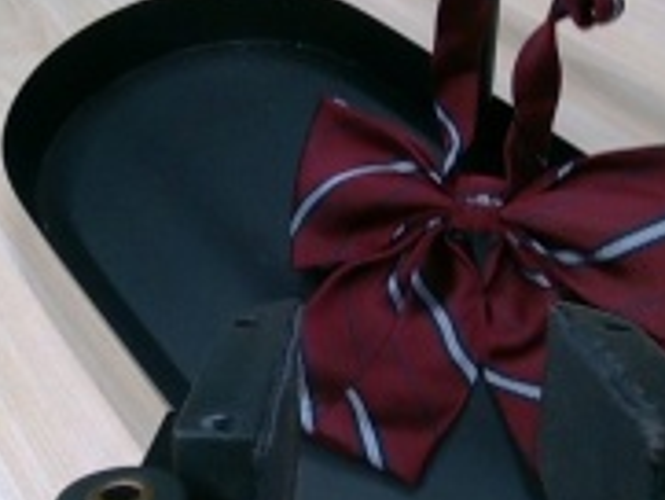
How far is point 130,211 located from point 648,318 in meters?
0.19

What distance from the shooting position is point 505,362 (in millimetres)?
242

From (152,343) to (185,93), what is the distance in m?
0.13

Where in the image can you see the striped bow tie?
[494, 295]

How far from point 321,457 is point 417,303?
0.06 meters

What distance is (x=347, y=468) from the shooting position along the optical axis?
0.751 ft

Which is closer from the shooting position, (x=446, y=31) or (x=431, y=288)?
(x=446, y=31)

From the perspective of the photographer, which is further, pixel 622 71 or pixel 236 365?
pixel 622 71

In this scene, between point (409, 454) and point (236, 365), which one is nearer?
point (236, 365)

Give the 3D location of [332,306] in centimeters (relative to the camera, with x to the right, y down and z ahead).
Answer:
(0.0, 1.9, 25.4)

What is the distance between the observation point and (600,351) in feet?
0.28

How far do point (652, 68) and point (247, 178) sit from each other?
6.92 inches

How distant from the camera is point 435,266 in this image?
0.25 m

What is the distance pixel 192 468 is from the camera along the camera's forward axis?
72 millimetres

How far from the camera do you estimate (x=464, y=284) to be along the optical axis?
0.820 feet

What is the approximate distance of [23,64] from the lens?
0.38 m

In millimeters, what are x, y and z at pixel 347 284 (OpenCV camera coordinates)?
(5, 12, 257)

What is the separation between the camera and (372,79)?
337 millimetres
